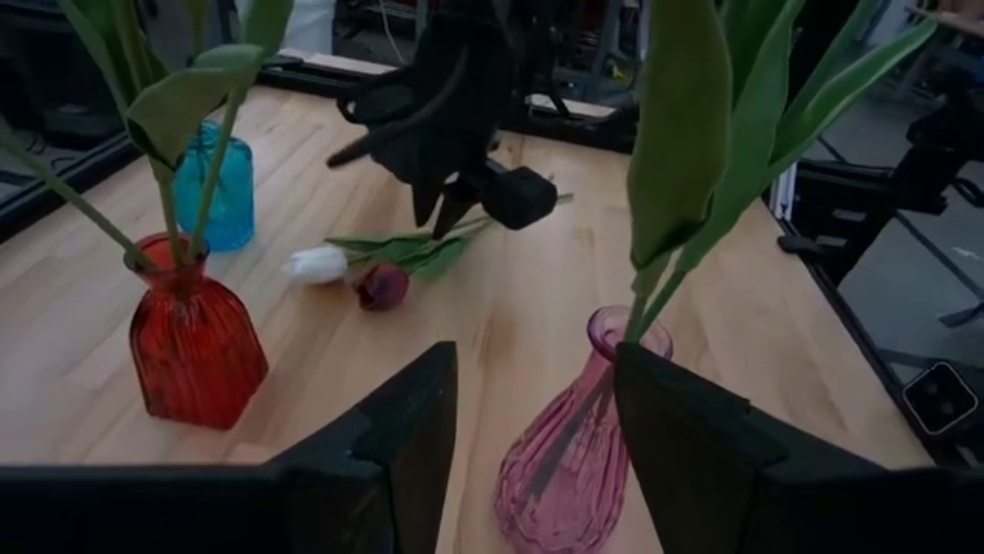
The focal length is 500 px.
(1) Between the blue vase @ <231, 225> and the red vase @ <200, 360>, how far is it? (Unit: centimetres)
Solution: The real-world distance between the red vase @ <200, 360> and the blue vase @ <231, 225> is approximately 17.5 centimeters.
(2) How wide do my fingers need to spread to hold the dark maroon tulip @ <380, 285>? (Unit: centimetres)
Solution: The breadth of the dark maroon tulip @ <380, 285> is about 4.2 centimeters.
(3) Estimate the camera's range to the dark maroon tulip @ <380, 285>. (Unit: centimetres)
Solution: The z-distance from the camera to the dark maroon tulip @ <380, 285> is 38.3 centimeters.
